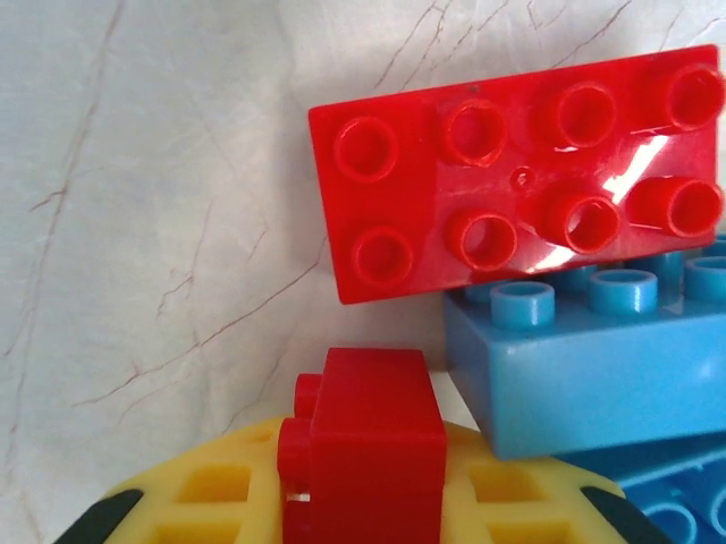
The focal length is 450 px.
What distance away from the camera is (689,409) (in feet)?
0.218

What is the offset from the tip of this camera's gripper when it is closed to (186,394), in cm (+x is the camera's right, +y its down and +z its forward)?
(-3.7, -0.9, 0.3)

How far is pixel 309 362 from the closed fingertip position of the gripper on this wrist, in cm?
2.0

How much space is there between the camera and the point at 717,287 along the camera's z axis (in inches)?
2.63

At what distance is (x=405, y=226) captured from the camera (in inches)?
2.79

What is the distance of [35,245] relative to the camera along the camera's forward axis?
0.088 m

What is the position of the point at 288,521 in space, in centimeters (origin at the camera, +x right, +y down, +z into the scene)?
(-0.9, 3.2, 5.7)

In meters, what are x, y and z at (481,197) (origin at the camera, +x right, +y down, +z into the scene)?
(0.020, -0.012, 0.070)

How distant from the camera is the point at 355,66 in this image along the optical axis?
8.3cm

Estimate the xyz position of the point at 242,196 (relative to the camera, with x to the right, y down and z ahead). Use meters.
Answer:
(-0.022, -0.015, 0.087)

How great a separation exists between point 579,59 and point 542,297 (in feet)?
0.165

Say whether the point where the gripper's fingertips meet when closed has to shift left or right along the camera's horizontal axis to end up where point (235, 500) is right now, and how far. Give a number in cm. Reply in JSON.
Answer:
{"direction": "left", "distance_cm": 1.9}

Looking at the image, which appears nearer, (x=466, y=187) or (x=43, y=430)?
(x=466, y=187)

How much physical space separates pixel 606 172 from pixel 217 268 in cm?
7.2

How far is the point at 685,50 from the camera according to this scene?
2.62 inches

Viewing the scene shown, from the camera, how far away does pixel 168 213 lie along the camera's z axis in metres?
0.087

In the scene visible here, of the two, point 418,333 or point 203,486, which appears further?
point 418,333

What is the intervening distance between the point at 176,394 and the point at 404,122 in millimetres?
73

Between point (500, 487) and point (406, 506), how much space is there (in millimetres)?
15

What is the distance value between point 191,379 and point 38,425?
0.036m

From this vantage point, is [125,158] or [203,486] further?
[125,158]

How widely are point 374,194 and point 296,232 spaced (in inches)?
0.99

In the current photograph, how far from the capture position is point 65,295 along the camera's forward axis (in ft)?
0.296

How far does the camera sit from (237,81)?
8.3 centimetres
